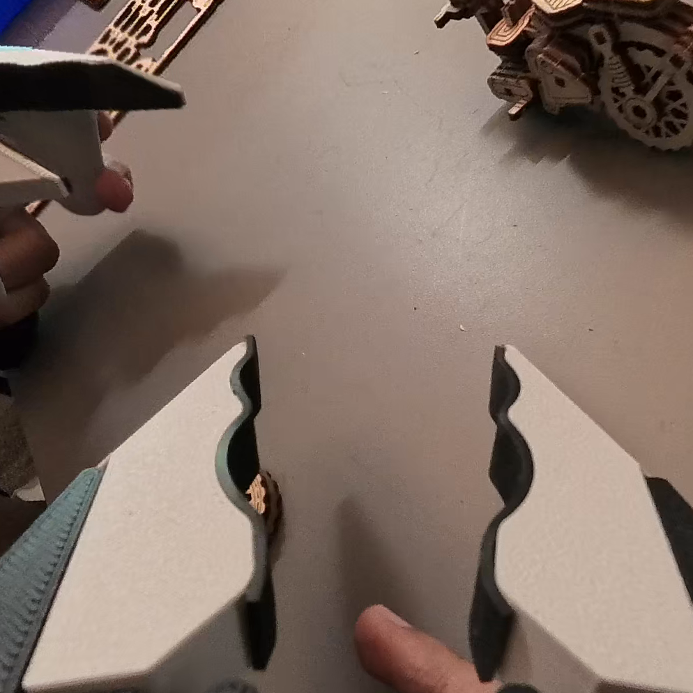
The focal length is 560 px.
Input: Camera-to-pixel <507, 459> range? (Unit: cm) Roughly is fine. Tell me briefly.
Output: Pixel <507, 459> sits about 10 centimetres away.
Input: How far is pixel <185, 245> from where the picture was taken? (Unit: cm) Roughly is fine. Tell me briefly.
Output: Maybe 26 centimetres.
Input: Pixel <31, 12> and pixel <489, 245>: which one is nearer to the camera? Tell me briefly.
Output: Pixel <489, 245> is closer to the camera.
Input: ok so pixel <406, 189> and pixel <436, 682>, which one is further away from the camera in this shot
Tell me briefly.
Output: Pixel <406, 189> is further.
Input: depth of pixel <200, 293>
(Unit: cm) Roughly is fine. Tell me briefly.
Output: Maybe 24 centimetres.
